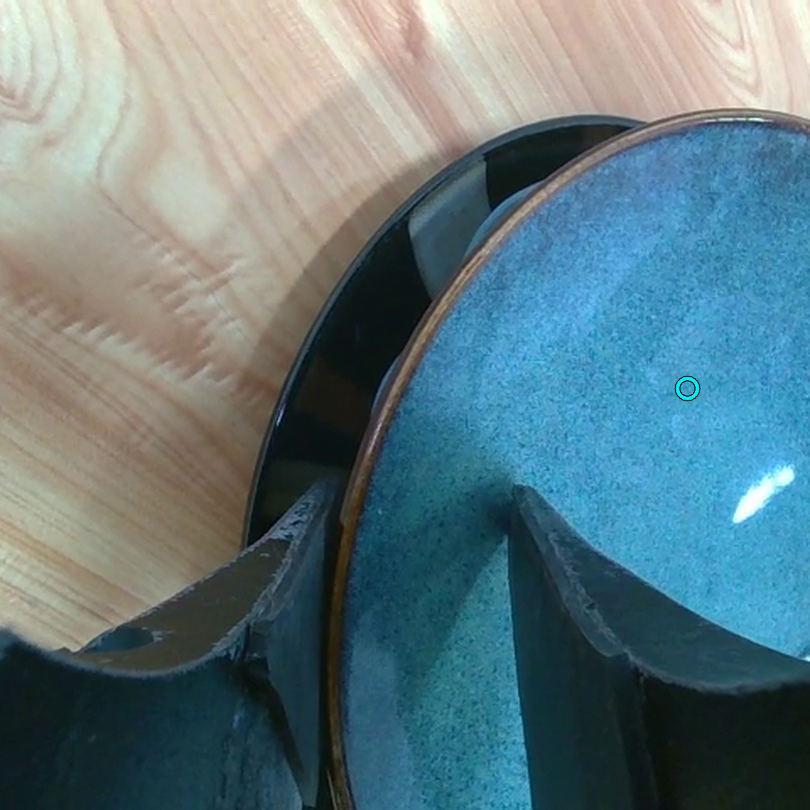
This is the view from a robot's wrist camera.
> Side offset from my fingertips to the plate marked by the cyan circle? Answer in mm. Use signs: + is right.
60
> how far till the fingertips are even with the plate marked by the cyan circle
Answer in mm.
30
